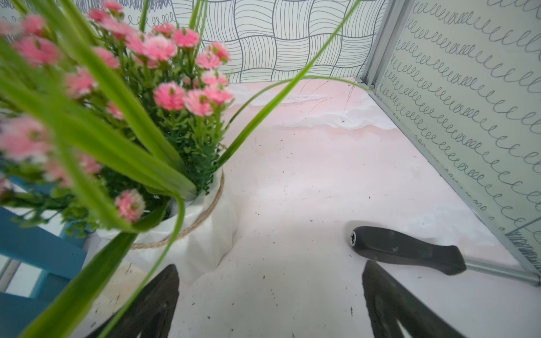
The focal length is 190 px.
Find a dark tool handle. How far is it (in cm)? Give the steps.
Location: (382, 244)
Edge pixels: (406, 264), (411, 237)
Apparent size = sqrt((411 - 406)^2 + (264 - 237)^2) = 27 px
Real size ≈ 2.2 cm
Depth = focal length * real size / apparent size = 190 * 2.2 / 27 = 15.5 cm
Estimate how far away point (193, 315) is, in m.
0.14
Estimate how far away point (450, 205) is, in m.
0.21
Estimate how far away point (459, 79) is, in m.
0.27
